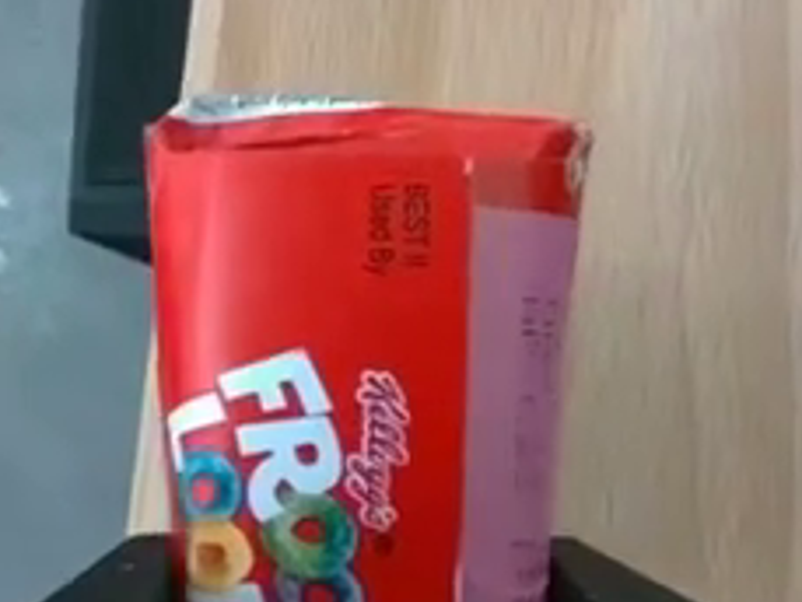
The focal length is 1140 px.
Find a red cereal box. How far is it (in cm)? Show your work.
Pixel: (362, 222)
Opposite edges: (177, 516), (548, 529)
Size in the image = sqrt((548 - 177)**2 + (529 - 516)**2) = 371 px
True size ~ 3.1 cm
Depth = focal length * true size / size in the image = 1140 * 3.1 / 371 = 9.5 cm
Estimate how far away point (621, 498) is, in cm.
20.8
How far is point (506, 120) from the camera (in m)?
0.095
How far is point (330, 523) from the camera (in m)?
0.094
